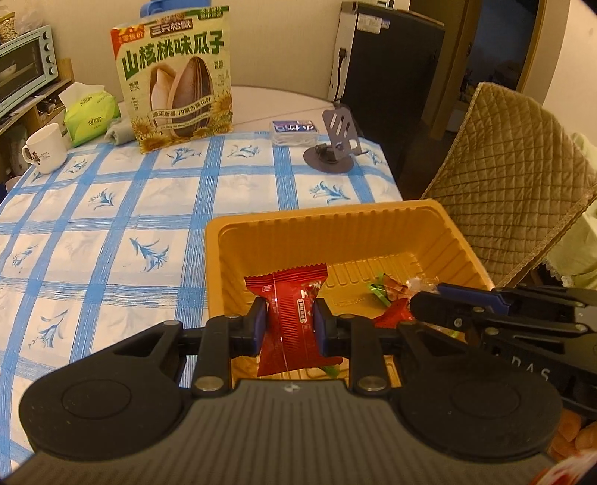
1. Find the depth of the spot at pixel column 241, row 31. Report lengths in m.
0.869 m.
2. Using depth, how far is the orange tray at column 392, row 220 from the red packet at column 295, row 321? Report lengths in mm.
211 mm.
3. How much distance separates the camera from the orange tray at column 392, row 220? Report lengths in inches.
12.2 in.
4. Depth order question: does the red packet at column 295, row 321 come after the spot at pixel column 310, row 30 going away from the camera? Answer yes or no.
No.
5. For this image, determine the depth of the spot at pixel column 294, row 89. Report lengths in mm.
1067 mm.
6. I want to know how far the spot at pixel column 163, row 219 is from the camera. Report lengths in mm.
350 mm.
